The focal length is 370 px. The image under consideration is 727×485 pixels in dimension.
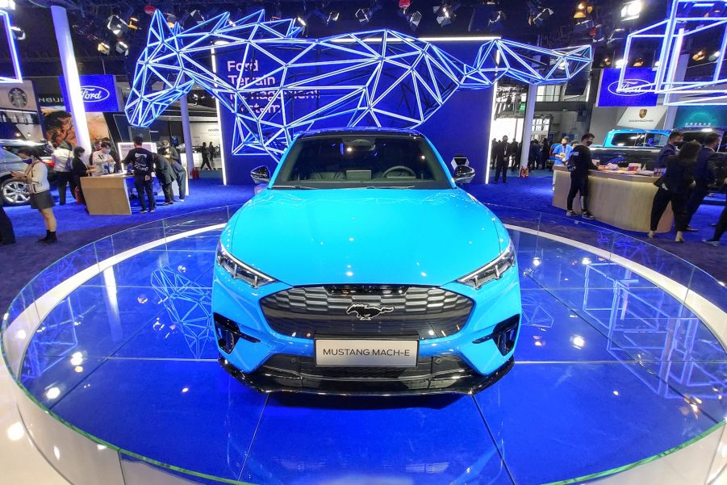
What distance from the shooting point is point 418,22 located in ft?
35.5

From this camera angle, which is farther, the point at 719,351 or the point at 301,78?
the point at 301,78

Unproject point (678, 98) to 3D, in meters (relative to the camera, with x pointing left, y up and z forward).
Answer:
(-11.59, 5.27, 13.62)

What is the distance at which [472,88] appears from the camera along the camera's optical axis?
8.36 metres

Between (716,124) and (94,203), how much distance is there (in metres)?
19.4

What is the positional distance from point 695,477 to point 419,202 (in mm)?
1679

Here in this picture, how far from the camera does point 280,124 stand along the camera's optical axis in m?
8.02

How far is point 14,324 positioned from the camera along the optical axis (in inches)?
97.3

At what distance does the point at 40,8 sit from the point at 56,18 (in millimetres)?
5016

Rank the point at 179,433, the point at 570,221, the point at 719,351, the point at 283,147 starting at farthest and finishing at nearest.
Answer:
the point at 283,147 > the point at 570,221 > the point at 719,351 > the point at 179,433

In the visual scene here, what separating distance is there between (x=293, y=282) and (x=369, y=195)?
0.99 metres

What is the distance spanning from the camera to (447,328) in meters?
1.54

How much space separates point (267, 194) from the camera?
8.11ft

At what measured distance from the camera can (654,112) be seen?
1556 centimetres

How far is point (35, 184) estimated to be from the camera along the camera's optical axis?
4922mm

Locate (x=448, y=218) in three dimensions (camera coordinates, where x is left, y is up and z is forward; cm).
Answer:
(-46, 13, 200)

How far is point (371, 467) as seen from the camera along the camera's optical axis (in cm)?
160

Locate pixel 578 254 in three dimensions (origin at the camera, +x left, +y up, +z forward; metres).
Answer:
(-2.61, -0.15, 4.51)

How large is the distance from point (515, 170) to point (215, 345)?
1622 cm

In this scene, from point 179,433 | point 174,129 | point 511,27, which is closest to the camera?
point 179,433

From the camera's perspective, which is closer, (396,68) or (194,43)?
(194,43)

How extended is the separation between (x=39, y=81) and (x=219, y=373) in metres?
21.7

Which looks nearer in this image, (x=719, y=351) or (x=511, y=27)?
(x=719, y=351)
